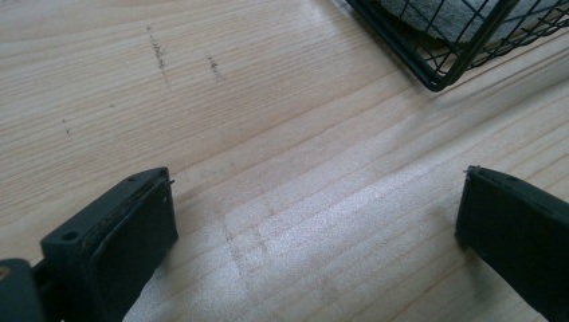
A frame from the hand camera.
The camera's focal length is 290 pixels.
The distance between the lens and pixel (171, 291) is 88 mm.
As the crow flies, pixel (469, 269) to pixel (424, 219) is 19 mm.
In this image, the depth of pixel (150, 95) is roughly 121 mm.
Checking pixel (469, 269) against pixel (271, 81), the farther from the camera turns out to be pixel (271, 81).
